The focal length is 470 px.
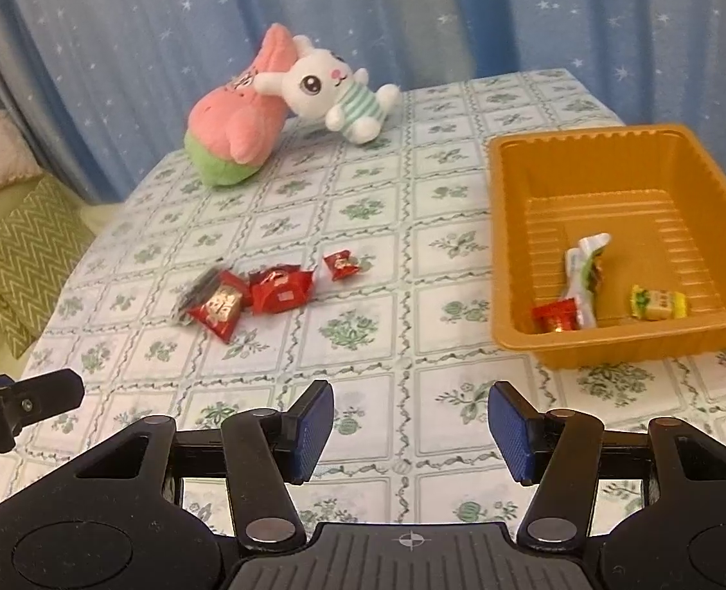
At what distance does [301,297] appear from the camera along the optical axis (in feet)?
1.431

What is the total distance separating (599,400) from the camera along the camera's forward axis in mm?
289

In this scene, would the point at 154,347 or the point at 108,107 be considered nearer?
the point at 154,347

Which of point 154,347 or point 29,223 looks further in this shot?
point 29,223

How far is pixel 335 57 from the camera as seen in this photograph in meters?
0.622

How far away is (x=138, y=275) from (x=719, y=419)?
623 mm

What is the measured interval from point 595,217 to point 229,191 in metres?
0.491

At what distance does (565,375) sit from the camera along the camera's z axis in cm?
31.3

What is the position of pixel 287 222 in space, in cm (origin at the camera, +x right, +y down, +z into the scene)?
(-8.9, -8.4, 55.5)

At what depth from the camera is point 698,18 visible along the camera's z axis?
58.1cm

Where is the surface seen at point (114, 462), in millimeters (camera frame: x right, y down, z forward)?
(-46, 31, 77)

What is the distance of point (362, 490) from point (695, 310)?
28.2 cm

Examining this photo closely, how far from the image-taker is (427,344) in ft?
1.216

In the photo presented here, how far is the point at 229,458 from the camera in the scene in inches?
3.12

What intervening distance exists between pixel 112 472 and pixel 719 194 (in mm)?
431

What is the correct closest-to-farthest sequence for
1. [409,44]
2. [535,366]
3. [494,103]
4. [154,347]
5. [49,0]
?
1. [535,366]
2. [154,347]
3. [494,103]
4. [409,44]
5. [49,0]

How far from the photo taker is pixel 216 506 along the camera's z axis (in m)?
0.312
